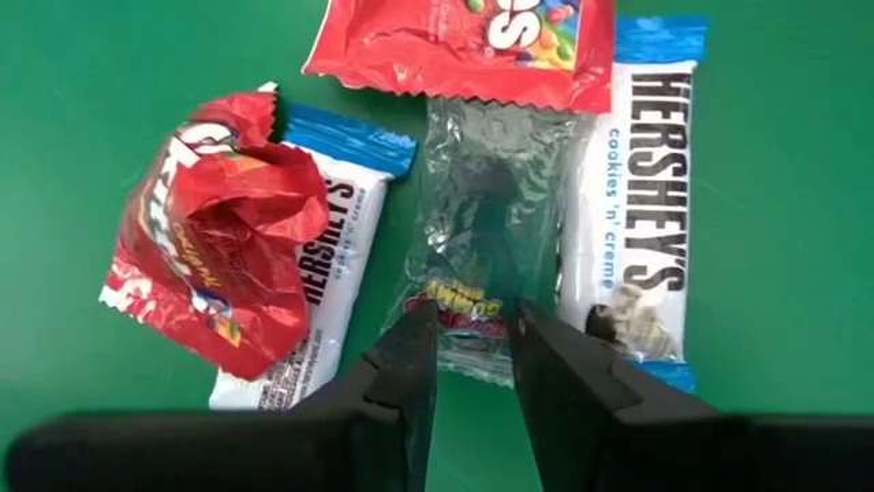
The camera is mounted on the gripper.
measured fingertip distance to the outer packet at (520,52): 62 millimetres
